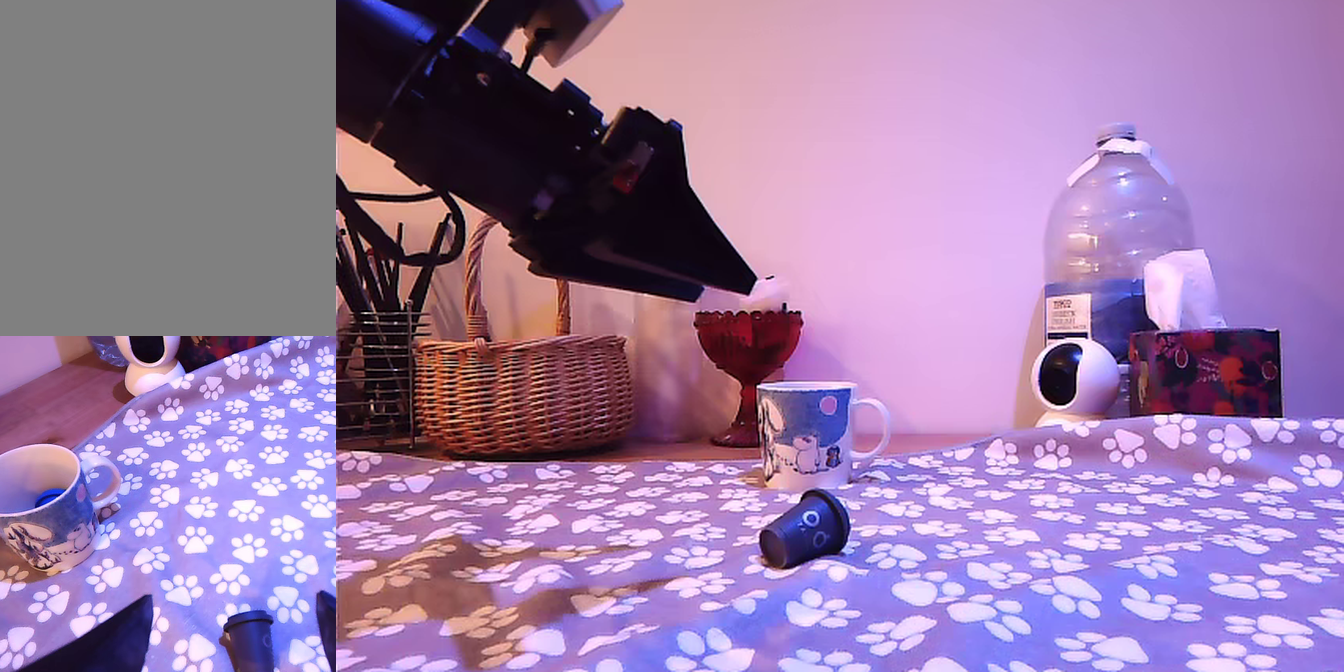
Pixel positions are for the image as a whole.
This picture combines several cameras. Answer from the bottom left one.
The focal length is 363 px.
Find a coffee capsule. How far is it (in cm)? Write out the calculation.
Pixel: (251, 643)
Endpoints: (232, 648), (271, 642)
Size in pixels = √((271 − 232)² + (648 − 642)²) = 39 px
Real size ≈ 2.7 cm
Distance from the camera = focal length × real size / size in pixels = 363 × 2.7 / 39 = 25.1 cm
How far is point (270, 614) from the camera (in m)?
0.28
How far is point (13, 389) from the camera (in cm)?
53.5
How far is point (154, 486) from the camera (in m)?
0.38
